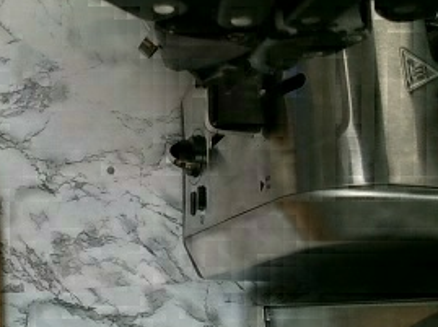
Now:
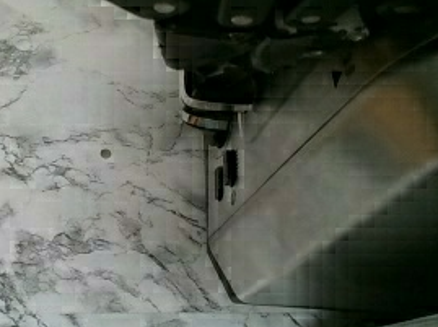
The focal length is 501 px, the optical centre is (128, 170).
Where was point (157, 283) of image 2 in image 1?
[149, 265]
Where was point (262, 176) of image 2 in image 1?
[221, 219]
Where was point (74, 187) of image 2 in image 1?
[89, 198]
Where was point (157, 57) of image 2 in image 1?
[147, 87]
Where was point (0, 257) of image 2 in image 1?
[42, 251]
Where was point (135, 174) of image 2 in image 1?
[132, 186]
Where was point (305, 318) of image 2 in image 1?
[246, 283]
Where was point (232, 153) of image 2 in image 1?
[202, 188]
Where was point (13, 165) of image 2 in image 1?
[45, 182]
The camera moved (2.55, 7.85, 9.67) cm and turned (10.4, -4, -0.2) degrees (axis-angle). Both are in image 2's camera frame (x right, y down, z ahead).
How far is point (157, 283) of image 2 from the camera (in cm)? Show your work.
Match in image 1: (149, 265)
Lens distortion: small
With the camera's turn undone = (149, 265) rotated by (-10.4, 4, 0.2) degrees = (186, 365)
Shift in y = 365 - 283 = 82 px
Pixels from centre = 365 - 170 = 195 px
Depth = (focal length * move down - pixels from centre * move ahead) / shift = (501 * 7.85 - 195 * 9.67) / 82 = (3932.85 - 1885.65) / 82 = 2047.2 / 82 = 25.0 cm
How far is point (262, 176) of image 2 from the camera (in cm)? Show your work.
Match in image 1: (221, 219)
Lens distortion: small
With the camera's turn undone = (221, 219) rotated by (-10.4, 4, 0.2) degrees = (261, 316)
Shift in y = 316 - 176 = 140 px
Pixels from centre = 316 - 170 = 146 px
Depth = (focal length * move down - pixels from centre * move ahead) / shift = (501 * 7.85 - 146 * 9.67) / 140 = (3932.85 - 1411.82) / 140 = 2521.03 / 140 = 18.0 cm
